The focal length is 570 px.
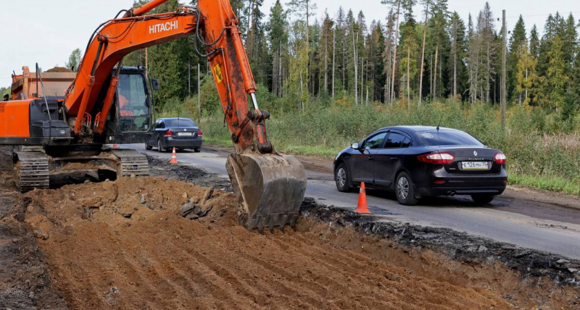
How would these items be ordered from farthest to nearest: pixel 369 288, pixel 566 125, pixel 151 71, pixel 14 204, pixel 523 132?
pixel 151 71 > pixel 566 125 > pixel 523 132 > pixel 14 204 > pixel 369 288

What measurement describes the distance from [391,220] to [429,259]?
7.26 ft

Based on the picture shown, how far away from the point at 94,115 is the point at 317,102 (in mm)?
20950

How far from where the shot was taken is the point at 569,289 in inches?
220

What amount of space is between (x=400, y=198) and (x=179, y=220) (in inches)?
183

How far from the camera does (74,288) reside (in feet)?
18.7

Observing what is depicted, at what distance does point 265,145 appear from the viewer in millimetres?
8164

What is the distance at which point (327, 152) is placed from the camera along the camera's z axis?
24672 millimetres

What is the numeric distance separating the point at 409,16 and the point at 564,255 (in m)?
67.0

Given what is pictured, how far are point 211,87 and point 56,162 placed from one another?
43086 millimetres

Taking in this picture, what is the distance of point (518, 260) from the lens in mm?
6453

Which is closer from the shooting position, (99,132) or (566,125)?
(99,132)

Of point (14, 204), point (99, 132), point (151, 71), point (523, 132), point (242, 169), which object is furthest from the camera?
point (151, 71)

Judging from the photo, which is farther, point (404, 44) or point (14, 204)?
point (404, 44)

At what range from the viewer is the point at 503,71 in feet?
86.9

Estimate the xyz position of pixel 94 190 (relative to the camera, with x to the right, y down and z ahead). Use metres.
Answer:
(-4.07, 0.74, 11.75)

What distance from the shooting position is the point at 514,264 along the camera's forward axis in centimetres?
634

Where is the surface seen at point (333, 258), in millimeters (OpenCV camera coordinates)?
(526, 1266, 6887)

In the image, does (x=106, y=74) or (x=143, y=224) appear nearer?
(x=143, y=224)

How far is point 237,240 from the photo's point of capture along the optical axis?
7.68 metres

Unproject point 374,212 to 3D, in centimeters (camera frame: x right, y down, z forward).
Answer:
(151, 103, 1010)

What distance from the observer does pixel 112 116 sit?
43.5 feet

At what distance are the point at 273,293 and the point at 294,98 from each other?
66.1 metres
